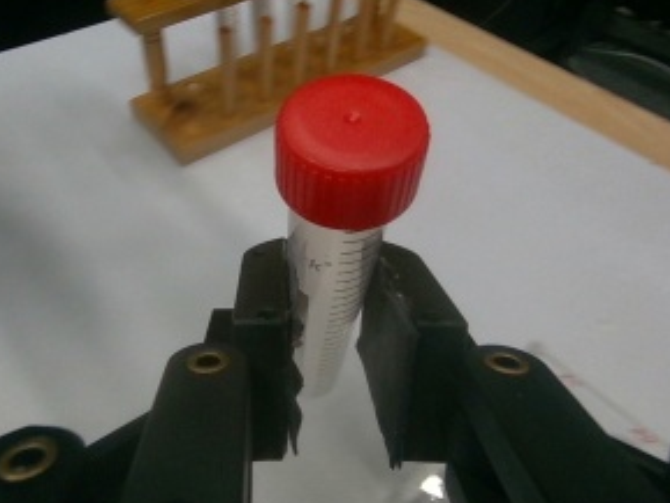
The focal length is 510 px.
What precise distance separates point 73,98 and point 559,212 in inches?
13.61

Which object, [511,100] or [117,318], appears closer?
[117,318]

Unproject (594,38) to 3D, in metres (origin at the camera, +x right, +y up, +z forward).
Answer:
(0.825, 0.684, 1.719)

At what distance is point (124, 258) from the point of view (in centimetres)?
26.8

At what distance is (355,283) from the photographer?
0.085 metres

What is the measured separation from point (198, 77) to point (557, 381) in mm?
347

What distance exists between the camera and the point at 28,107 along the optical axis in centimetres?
34.2

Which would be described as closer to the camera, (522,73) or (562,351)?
(562,351)

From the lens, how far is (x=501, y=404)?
0.065 metres

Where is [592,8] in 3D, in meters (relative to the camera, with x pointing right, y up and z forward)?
(0.685, 0.654, 1.440)

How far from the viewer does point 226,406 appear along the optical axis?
0.200 feet

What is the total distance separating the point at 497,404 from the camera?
6.5 cm

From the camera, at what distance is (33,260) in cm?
25.9

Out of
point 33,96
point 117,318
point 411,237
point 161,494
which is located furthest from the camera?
point 33,96

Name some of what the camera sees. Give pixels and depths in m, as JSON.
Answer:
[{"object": "red-capped tube", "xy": [344, 267], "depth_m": 0.080}]

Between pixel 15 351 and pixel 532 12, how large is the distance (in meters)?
1.587

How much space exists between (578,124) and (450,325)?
0.372 m

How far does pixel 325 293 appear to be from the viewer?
0.085 m
